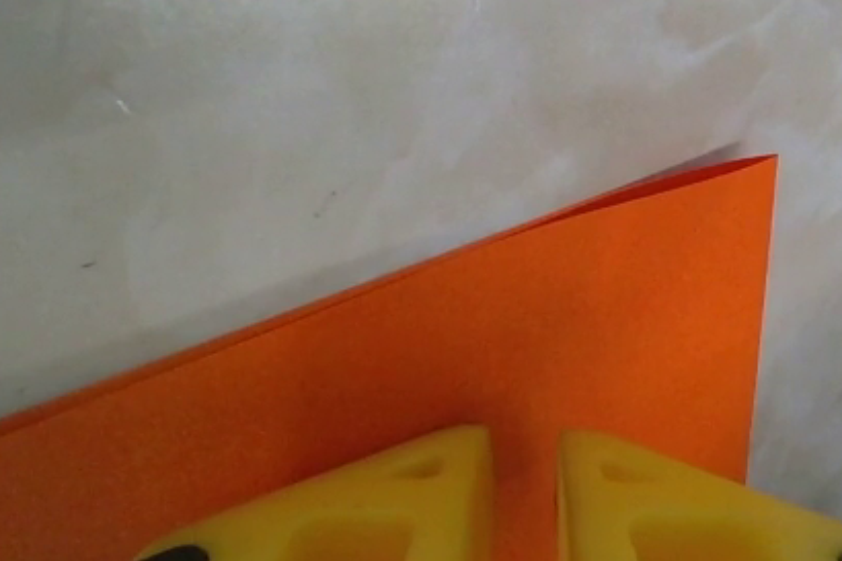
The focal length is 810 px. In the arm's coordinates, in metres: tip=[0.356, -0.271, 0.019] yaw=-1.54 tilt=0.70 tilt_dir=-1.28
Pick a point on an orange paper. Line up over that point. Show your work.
Orange paper: at (606, 315)
Going straight down, the gripper lands at: (511, 460)
Offset right in the picture ≈ 0.014 m
Offset up in the picture ≈ 0.016 m
Picture right, in the arm's axes = (cos(yaw), sin(yaw)) = (cos(-1.54), sin(-1.54)) = (0.031, -1.000)
Picture up, in the arm's axes = (-sin(yaw), cos(yaw)) = (1.000, 0.031)
Move = offset right * picture right + offset up * picture up = 0.014 * (0.031, -1.000) + 0.016 * (1.000, 0.031) = (0.016, -0.014) m
New position = tip + move = (0.356, -0.271) + (0.016, -0.014) = (0.372, -0.285) m
Length of the move = sqrt(0.016^2 + (-0.014)^2) = 0.021 m
Already lined up (within 0.02 m)? 0.021 >= 0.02, so no
